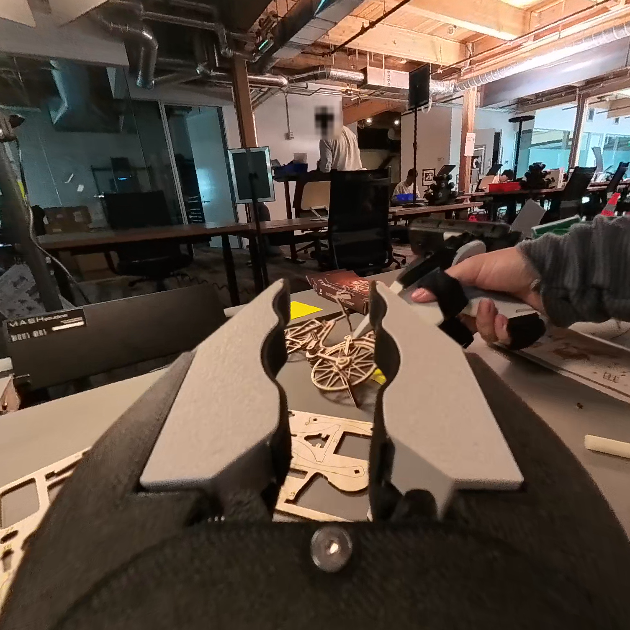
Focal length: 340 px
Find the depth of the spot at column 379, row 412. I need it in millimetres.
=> 79mm
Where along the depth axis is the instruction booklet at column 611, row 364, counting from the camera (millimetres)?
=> 298mm
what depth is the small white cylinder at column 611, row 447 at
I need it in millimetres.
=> 208mm
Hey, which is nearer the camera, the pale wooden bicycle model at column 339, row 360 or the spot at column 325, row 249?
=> the pale wooden bicycle model at column 339, row 360
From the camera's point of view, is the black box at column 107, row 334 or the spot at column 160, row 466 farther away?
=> the black box at column 107, row 334
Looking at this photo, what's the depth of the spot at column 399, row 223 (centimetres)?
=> 393.1cm
